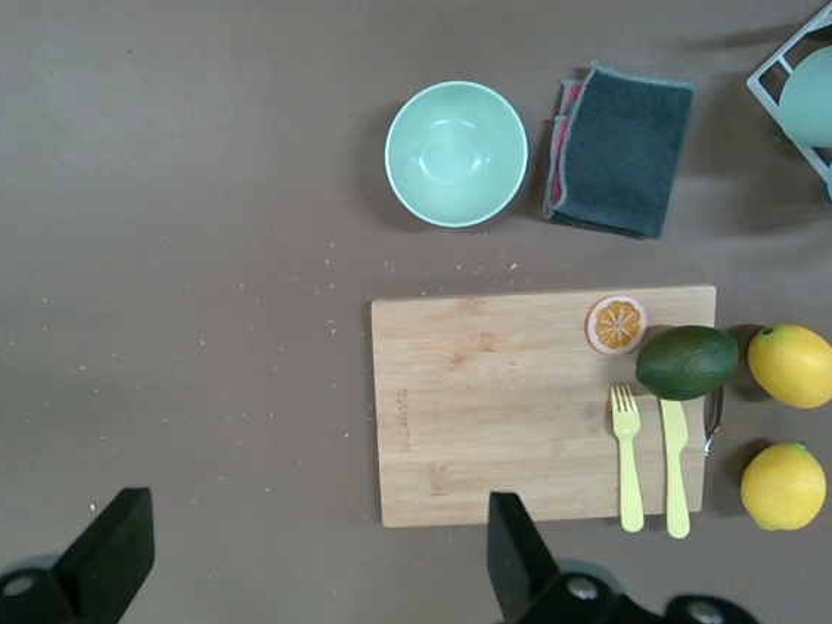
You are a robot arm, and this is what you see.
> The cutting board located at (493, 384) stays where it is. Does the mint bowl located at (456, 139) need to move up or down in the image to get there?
Down
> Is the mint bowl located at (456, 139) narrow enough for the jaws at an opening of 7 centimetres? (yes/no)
No
